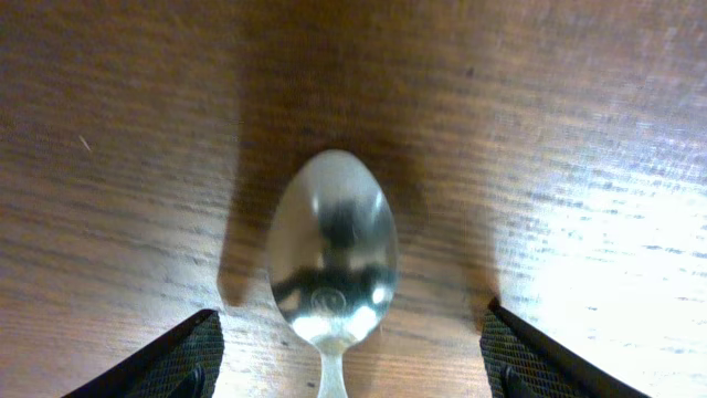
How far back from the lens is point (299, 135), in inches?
approximately 2.9 in
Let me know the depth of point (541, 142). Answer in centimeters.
approximately 7.0 cm
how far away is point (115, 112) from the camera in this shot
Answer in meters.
approximately 0.073 m
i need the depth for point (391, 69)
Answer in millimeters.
approximately 65 mm
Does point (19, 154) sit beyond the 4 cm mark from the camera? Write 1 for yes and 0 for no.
1
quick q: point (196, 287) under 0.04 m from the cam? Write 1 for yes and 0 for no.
0
